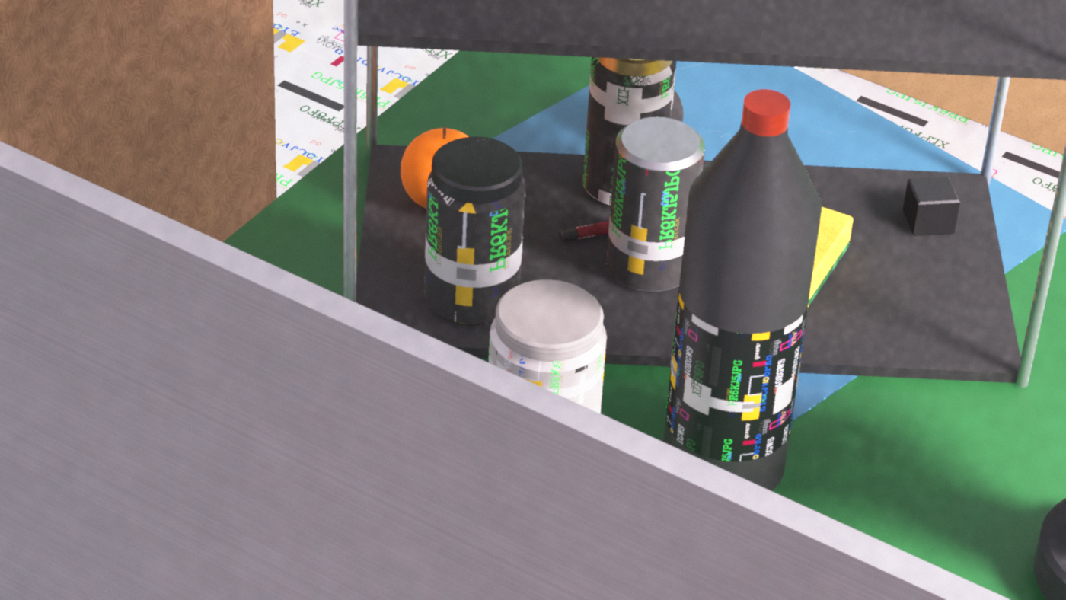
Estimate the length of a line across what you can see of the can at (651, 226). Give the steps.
Real size ≈ 13.4 cm
Opposite edges: (644, 292), (663, 117)
Apparent size = √((663 − 644)² + (292 − 117)²) = 176 px
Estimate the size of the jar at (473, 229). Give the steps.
Real size ≈ 14.1 cm
Opposite edges: (469, 324), (478, 136)
Apparent size = √((478 − 469)² + (324 − 136)²) = 188 px
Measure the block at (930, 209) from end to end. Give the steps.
Real size ≈ 4.5 cm
Opposite edges: (929, 177), (932, 234)
Apparent size = √((932 − 929)² + (234 − 177)²) = 57 px
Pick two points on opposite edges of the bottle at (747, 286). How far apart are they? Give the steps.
Real size ≈ 8.6 cm
Opposite edges: (680, 277), (808, 295)
Apparent size = √((808 − 680)² + (295 − 277)²) = 129 px
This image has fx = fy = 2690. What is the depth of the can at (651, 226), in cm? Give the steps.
Depth = focal length × real size / apparent size = 2690 × 13.4 / 176 = 204.8 cm
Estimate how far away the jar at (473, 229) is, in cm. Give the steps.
Depth = focal length × real size / apparent size = 2690 × 14.1 / 188 = 201.8 cm
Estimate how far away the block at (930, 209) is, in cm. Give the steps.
Depth = focal length × real size / apparent size = 2690 × 4.5 / 57 = 212.4 cm
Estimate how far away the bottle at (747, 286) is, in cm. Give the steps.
Depth = focal length × real size / apparent size = 2690 × 8.6 / 129 = 179.3 cm
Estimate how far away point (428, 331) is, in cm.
199.7
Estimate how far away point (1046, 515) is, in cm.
184.2
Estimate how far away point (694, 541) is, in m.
1.538
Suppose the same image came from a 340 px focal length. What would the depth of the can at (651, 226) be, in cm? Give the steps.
Depth = focal length × real size / apparent size = 340 × 13.4 / 176 = 25.9 cm
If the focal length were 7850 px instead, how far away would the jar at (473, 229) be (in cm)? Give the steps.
Depth = focal length × real size / apparent size = 7850 × 14.1 / 188 = 588.8 cm
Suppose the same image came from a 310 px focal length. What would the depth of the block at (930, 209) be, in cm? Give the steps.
Depth = focal length × real size / apparent size = 310 × 4.5 / 57 = 24.5 cm
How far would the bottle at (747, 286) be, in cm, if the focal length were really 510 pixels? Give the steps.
Depth = focal length × real size / apparent size = 510 × 8.6 / 129 = 34.0 cm
